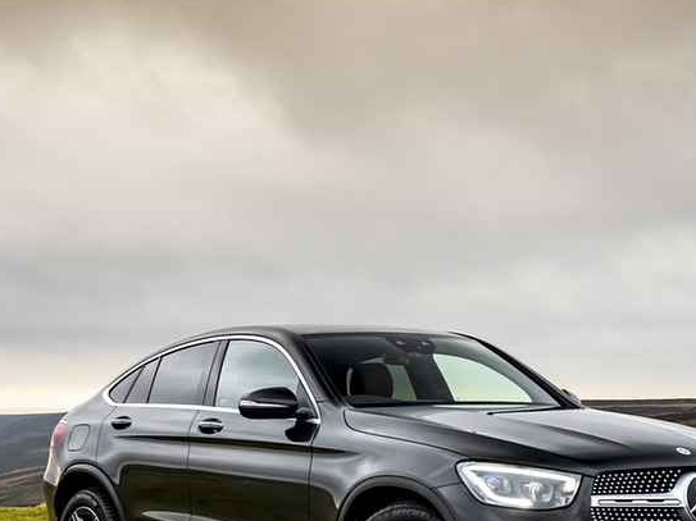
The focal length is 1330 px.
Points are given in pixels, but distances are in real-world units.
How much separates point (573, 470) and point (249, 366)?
9.09ft

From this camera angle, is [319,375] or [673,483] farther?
[319,375]

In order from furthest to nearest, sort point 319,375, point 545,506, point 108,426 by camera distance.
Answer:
point 108,426
point 319,375
point 545,506

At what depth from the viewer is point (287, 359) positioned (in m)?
8.58

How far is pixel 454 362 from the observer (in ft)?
29.7

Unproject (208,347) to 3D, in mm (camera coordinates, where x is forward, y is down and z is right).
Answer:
(9407, 620, -990)

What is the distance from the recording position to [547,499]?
680 centimetres

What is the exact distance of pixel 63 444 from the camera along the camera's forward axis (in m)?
10.3

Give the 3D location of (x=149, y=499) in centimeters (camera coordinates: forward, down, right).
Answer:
(926, 168, -139)

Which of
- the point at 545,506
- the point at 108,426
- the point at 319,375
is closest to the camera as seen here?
the point at 545,506

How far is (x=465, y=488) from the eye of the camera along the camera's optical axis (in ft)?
22.7

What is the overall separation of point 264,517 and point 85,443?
2.40m

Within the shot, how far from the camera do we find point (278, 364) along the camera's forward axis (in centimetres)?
865

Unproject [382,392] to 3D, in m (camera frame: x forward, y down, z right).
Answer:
(8.39, 0.84, 0.22)

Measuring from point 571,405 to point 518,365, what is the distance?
0.64m

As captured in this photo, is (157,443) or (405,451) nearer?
(405,451)

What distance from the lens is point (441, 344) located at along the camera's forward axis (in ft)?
30.2

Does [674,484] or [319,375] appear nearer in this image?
[674,484]

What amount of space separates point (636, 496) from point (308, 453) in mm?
2048

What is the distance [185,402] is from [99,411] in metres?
1.20

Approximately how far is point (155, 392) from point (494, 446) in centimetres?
338

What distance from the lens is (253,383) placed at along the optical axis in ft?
28.7

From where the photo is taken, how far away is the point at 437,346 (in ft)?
30.1
